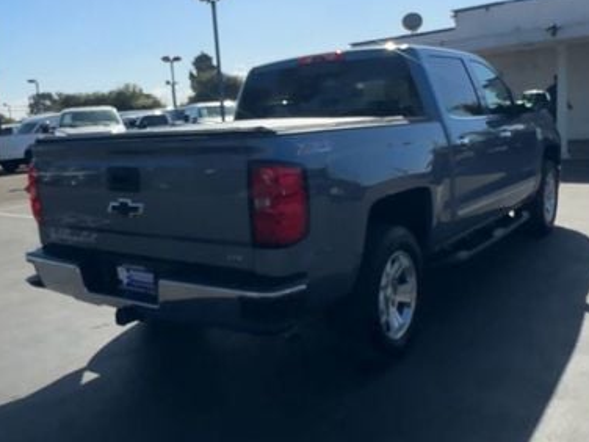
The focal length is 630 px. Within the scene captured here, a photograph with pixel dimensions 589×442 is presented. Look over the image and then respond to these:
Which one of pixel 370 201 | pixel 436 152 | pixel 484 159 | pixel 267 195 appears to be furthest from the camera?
pixel 484 159

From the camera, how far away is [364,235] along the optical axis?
11.9ft

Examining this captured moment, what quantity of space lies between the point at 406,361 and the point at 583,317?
5.03ft

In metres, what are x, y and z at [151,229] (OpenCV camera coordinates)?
(-0.81, 0.05, 3.53)

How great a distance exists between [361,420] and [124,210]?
1.76 meters

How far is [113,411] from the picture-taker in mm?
3631

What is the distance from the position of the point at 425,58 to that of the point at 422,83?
311 mm

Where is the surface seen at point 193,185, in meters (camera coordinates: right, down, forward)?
(-0.53, -0.19, 3.30)

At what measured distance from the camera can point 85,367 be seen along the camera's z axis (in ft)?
14.1

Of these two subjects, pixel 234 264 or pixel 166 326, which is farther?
pixel 166 326

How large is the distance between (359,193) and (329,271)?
488 millimetres

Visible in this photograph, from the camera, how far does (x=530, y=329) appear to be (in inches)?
177

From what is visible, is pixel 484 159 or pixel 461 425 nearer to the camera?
pixel 461 425

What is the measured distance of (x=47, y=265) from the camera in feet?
12.9

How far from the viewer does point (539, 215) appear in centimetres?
708

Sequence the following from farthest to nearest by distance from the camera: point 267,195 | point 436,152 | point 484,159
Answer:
point 484,159 → point 436,152 → point 267,195

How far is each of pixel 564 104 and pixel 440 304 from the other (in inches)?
463

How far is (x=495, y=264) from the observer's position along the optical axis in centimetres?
620

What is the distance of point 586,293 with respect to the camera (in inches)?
205

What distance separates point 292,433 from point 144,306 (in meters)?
1.07

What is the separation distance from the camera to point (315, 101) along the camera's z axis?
5050 mm

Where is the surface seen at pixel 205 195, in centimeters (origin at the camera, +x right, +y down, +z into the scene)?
(-46, -14, 327)

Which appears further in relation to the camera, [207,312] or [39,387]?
[39,387]
